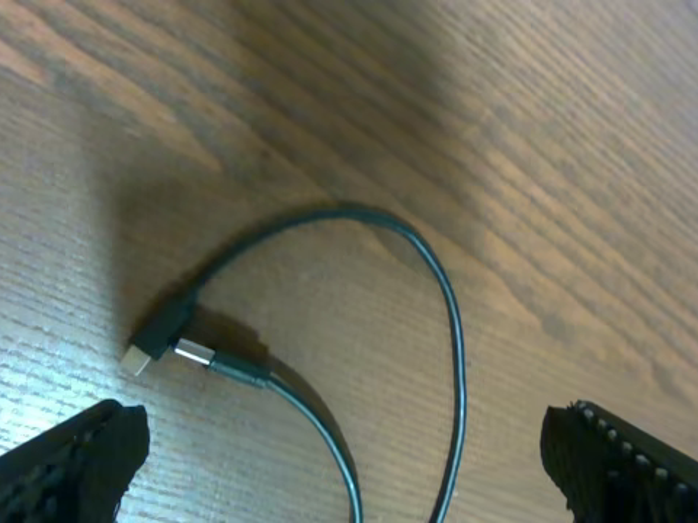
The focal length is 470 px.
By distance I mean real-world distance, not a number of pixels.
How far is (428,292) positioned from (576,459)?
11.1 centimetres

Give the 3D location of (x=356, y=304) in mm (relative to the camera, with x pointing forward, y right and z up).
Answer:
(191, 3, -17)

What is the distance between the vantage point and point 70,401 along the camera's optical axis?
0.155m

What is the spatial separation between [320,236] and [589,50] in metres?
0.168

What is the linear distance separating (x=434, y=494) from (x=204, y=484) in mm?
98

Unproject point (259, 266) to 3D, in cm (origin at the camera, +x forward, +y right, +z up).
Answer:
(17.7, -3.3, -0.2)

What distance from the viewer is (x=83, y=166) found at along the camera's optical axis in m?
0.156

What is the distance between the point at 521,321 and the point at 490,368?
0.027 m

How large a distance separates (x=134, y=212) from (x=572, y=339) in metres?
0.203

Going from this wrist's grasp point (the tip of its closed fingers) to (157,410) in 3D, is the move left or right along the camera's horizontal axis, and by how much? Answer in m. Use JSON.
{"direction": "left", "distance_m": 0.065}

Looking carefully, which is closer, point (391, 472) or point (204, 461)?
point (204, 461)

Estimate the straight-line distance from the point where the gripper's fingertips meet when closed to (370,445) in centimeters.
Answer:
10.7

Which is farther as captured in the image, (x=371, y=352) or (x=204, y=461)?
(x=371, y=352)

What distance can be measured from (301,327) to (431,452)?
8.1 centimetres

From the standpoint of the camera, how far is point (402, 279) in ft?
0.649

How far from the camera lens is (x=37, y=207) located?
15.1 centimetres

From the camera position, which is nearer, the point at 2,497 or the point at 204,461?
the point at 2,497

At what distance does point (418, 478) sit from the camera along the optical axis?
7.93 inches

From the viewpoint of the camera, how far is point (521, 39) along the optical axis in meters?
0.218

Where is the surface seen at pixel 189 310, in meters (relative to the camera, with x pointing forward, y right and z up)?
(0.167, -0.056, -0.017)

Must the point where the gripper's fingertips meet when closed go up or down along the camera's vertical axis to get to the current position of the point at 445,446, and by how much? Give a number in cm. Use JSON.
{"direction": "down", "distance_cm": 4.7}

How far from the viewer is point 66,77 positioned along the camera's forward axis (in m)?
0.154

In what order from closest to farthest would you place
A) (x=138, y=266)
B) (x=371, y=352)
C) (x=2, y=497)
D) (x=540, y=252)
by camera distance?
(x=2, y=497), (x=138, y=266), (x=371, y=352), (x=540, y=252)

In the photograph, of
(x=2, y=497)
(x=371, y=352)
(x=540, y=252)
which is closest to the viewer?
(x=2, y=497)

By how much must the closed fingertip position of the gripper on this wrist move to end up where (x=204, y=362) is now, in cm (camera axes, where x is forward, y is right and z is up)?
(6.7, -4.8, -0.1)

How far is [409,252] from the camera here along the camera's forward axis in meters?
0.199

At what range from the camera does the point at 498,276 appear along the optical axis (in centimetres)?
21.5
